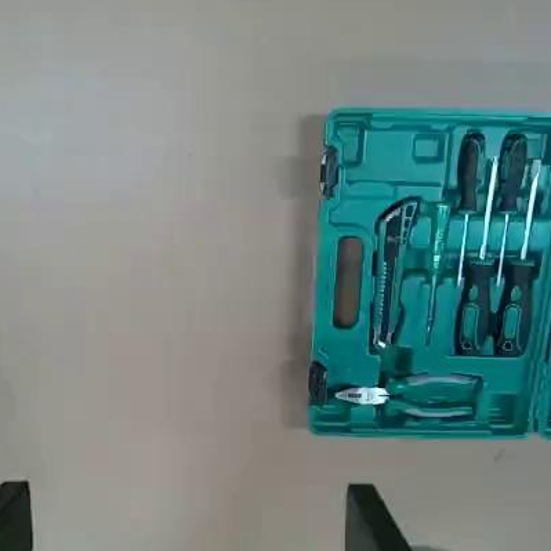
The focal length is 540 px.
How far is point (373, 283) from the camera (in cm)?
57.8
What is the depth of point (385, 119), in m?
0.537
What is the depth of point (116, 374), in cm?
63.1
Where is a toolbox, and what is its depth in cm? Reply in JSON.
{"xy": [489, 256], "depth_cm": 56.7}
